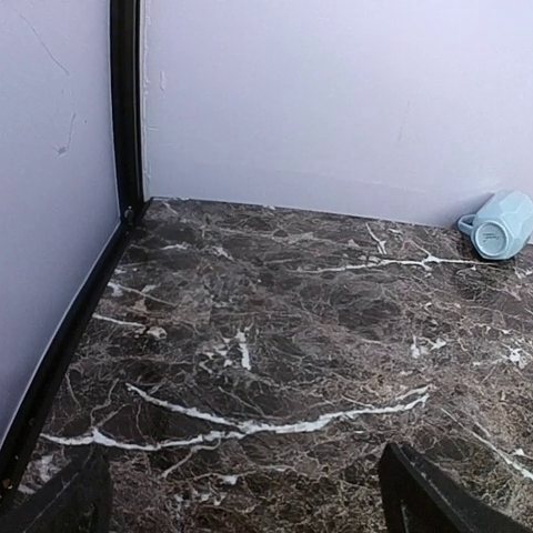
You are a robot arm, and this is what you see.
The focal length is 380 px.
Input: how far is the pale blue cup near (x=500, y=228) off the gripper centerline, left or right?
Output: Right by 31.6 centimeters.
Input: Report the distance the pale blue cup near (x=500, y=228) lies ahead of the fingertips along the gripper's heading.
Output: 31.4 centimeters.
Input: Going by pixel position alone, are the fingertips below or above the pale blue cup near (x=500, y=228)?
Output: Below.
